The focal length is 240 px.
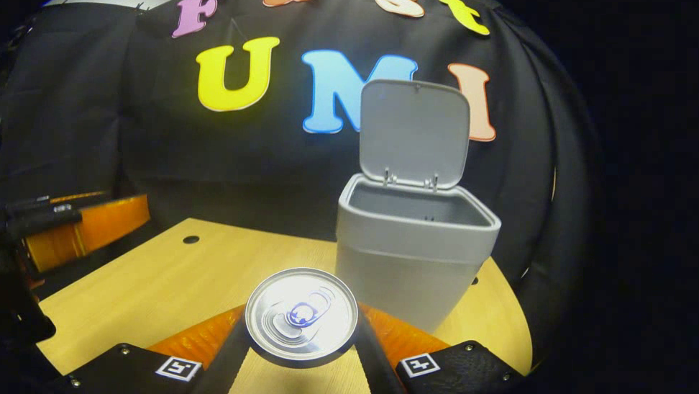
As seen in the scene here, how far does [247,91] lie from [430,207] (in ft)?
1.99

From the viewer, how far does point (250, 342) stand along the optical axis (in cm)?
9.3

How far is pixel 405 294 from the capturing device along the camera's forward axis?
0.26 m

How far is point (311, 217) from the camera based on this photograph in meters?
0.69

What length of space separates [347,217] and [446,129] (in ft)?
0.87

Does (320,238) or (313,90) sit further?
(320,238)

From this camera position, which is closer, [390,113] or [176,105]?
[390,113]

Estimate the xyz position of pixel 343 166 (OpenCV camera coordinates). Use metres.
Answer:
(-0.016, -0.099, 0.653)

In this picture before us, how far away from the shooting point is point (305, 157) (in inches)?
25.36

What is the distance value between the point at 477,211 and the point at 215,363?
36.3cm

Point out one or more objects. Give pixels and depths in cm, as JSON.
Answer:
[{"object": "pop can", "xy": [301, 315], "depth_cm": 10.8}, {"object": "wooden table", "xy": [163, 290], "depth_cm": 34.7}, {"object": "grey desktop bin", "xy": [416, 261], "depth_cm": 24.5}]

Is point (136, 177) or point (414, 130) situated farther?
point (136, 177)

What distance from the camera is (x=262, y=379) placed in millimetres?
225

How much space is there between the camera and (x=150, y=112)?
557 mm

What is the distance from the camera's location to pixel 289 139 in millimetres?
628

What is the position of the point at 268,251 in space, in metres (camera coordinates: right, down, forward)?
(-0.222, 0.171, 0.589)

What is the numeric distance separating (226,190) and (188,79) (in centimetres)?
48.5

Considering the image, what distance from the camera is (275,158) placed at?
64.1cm
